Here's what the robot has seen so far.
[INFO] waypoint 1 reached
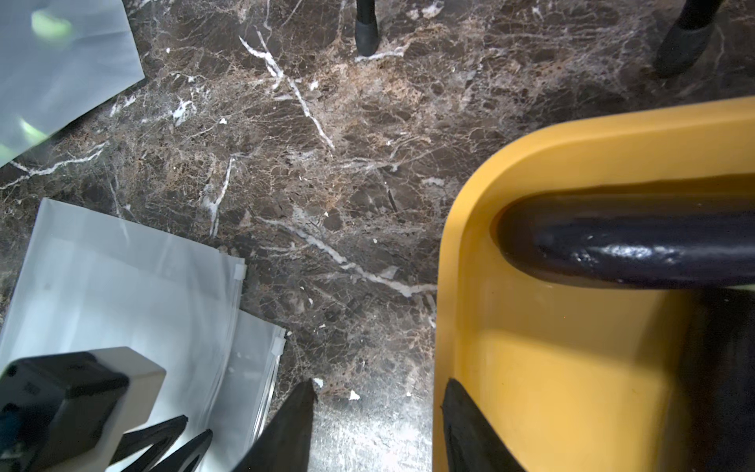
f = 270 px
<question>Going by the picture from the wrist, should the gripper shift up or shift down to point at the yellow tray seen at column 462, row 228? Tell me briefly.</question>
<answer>Up, toward the yellow tray seen at column 462, row 228.</answer>
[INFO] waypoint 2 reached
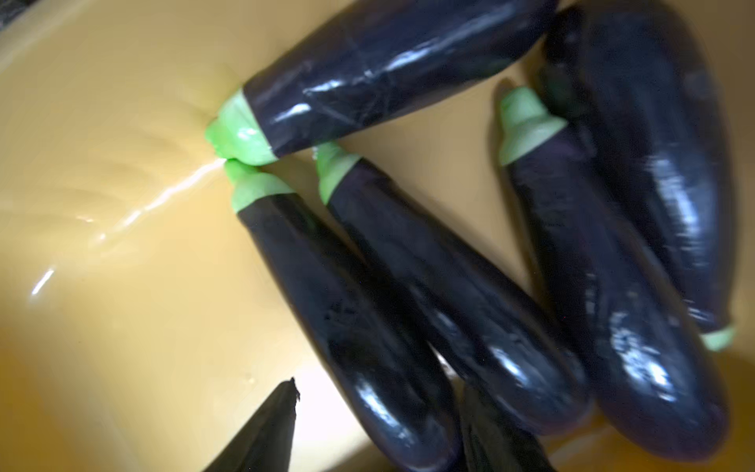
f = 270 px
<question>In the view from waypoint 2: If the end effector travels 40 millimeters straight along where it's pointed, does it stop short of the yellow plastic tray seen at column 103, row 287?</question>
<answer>yes</answer>
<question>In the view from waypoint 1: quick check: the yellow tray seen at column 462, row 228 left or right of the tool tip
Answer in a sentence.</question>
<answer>I'm going with right.</answer>
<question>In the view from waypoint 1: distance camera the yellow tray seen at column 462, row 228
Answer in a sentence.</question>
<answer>It's roughly 109 millimeters from the lens.</answer>
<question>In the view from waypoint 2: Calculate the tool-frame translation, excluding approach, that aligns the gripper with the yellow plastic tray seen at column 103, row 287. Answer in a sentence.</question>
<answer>That's 151 millimeters left and 2 millimeters up.</answer>
